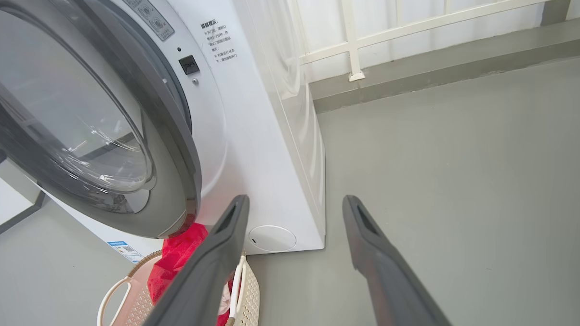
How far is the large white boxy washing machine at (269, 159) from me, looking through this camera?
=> Around 387 millimeters.
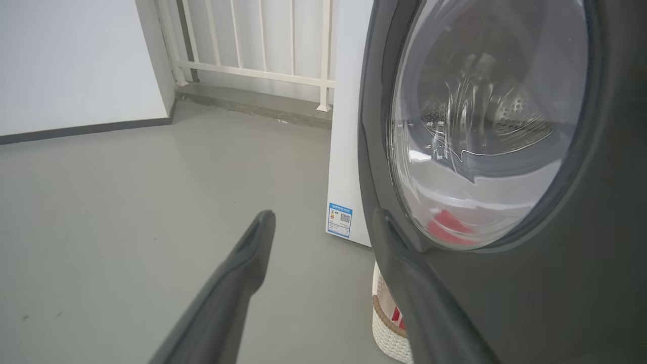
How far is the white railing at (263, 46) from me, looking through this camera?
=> Around 1309 millimeters.
